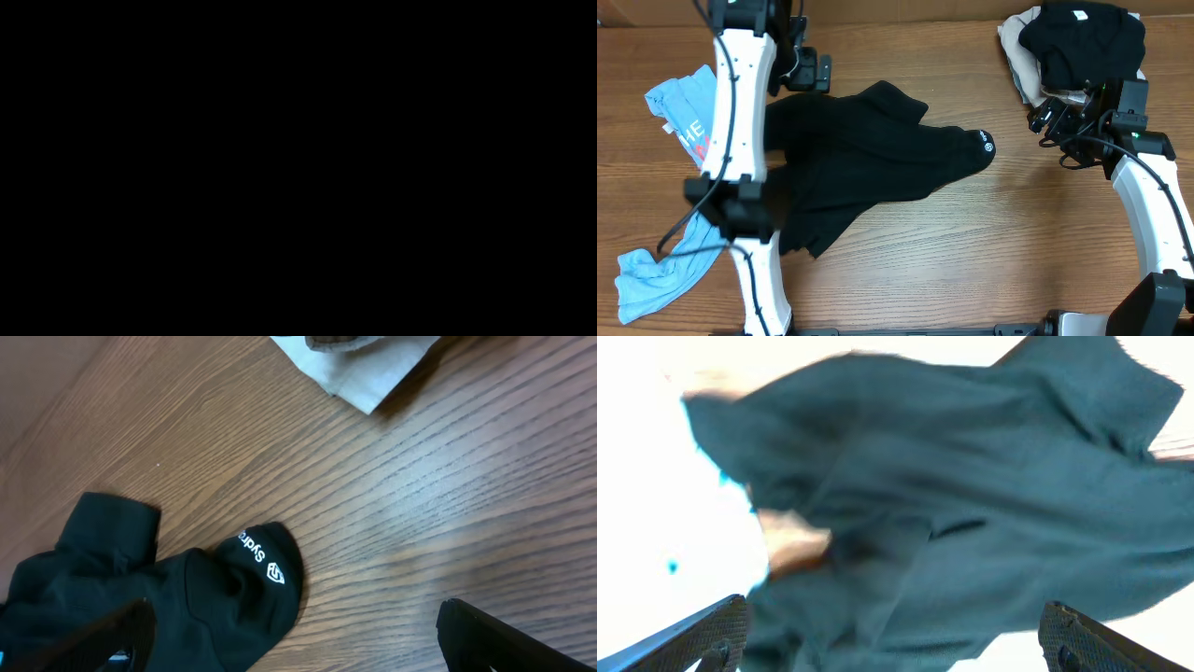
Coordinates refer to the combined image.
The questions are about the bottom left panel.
does the gripper need to shift left to line up with the beige cloth at pixel (363,378)
Answer:
no
Are my finger tips less than 0.33 m off from the sleeve at pixel (266,565)?
Answer:
yes
Looking through the gripper camera, what's the vertical distance between the gripper's aim line and the beige cloth at pixel (363,378), in m? No need to be exact.
Answer:
up 0.06
